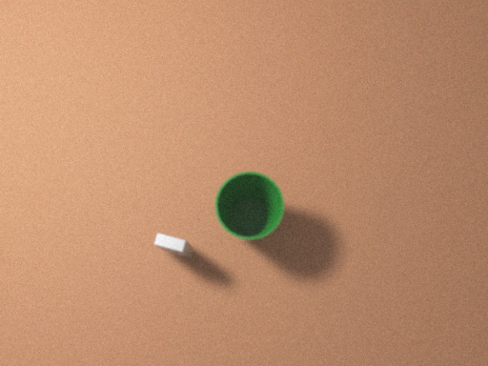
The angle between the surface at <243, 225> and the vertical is 90 degrees.
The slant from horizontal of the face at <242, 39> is 0 degrees.
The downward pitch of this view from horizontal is 77 degrees.
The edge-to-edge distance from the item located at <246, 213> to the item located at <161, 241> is 5 cm.
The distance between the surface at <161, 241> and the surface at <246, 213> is 14 cm.
